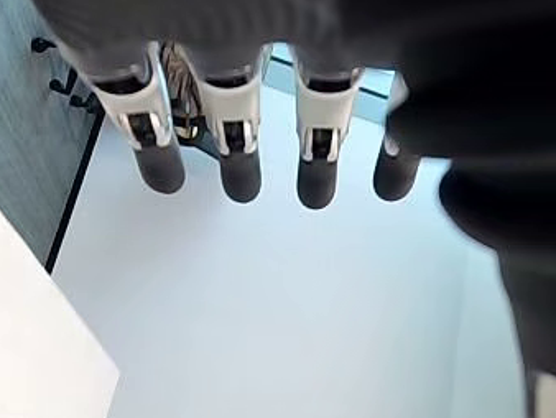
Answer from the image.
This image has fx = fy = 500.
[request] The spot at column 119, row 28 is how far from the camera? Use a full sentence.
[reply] From the lens, the spot at column 119, row 28 is about 9.4 centimeters away.
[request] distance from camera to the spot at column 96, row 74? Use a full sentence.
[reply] The spot at column 96, row 74 has a depth from the camera of 11.5 centimeters.
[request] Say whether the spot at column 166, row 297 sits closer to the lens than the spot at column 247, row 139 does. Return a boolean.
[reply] False
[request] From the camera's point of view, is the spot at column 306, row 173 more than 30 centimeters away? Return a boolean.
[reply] False
